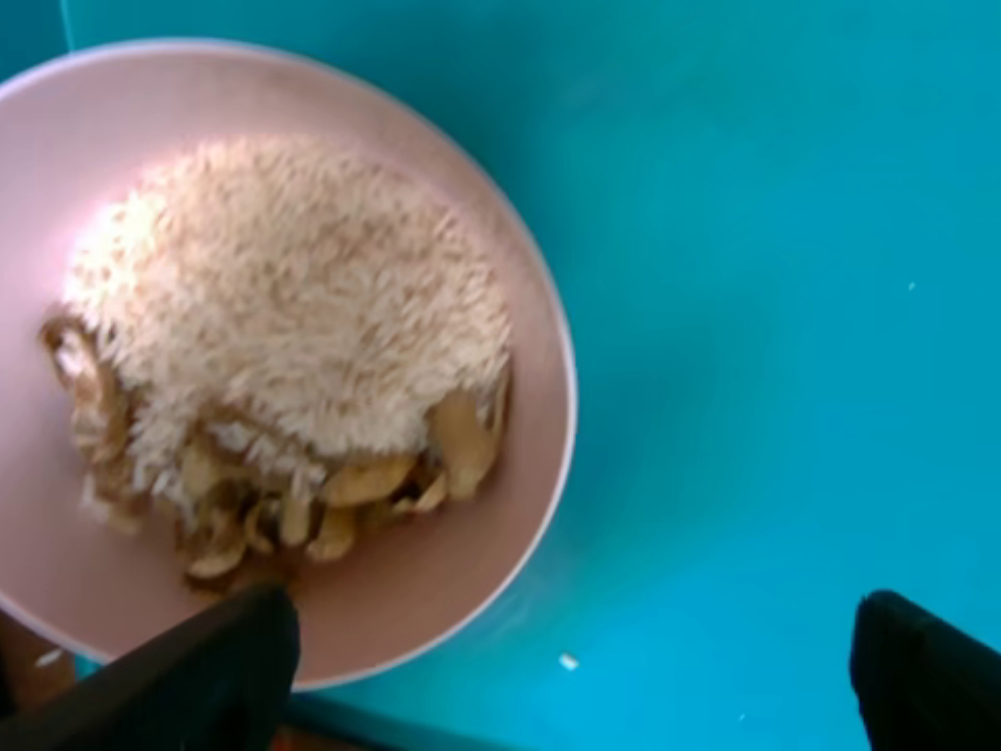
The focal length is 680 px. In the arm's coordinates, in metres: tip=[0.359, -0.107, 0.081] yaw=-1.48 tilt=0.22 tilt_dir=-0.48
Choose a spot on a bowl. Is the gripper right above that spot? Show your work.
Bowl: pixel (40, 155)
Going straight down, the gripper lands at: (550, 493)
Gap right in the picture ~ -0.087 m
Gap up in the picture ~ 0.063 m
Picture right, in the arm's axes = (cos(yaw), sin(yaw)) = (cos(-1.48), sin(-1.48)) = (0.091, -0.996)
Picture up, in the arm's axes = (-sin(yaw), cos(yaw)) = (0.996, 0.091)
Move = gap right * picture right + gap up * picture up = -0.087 * (0.091, -0.996) + 0.063 * (0.996, 0.091) = (0.055, 0.092) m
Target = tip + move = (0.359, -0.107) + (0.055, 0.092) = (0.414, -0.015) m
Distance to move = sqrt(0.055**2 + 0.092**2) = 0.107 m
Lined up (within 0.02 m)? 0.107 >= 0.02, so no
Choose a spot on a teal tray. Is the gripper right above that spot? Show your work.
Teal tray: pixel (879, 205)
Going straight down, the gripper lands at: (550, 493)
Gap right in the picture ~ 0.087 m
Gap up in the picture ~ 0.054 m
Picture right, in the arm's axes = (cos(yaw), sin(yaw)) = (cos(-1.48), sin(-1.48)) = (0.091, -0.996)
Picture up, in the arm's axes = (-sin(yaw), cos(yaw)) = (0.996, 0.091)
Move = gap right * picture right + gap up * picture up = 0.087 * (0.091, -0.996) + 0.054 * (0.996, 0.091) = (0.062, -0.082) m
Target = tip + move = (0.359, -0.107) + (0.062, -0.082) = (0.421, -0.189) m
Distance to move = sqrt(0.062**2 + (-0.082)**2) = 0.103 m
Lined up (within 0.02 m)? 0.103 >= 0.02, so no
